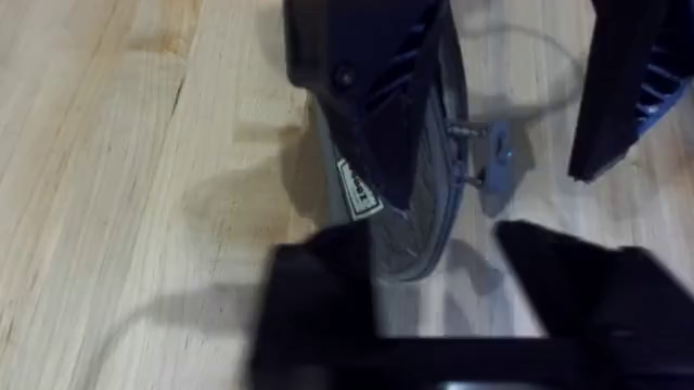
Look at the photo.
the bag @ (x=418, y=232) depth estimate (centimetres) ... 20.1
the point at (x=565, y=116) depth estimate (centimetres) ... 31.2
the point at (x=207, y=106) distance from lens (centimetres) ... 28.1
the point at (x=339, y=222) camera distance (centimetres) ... 24.4
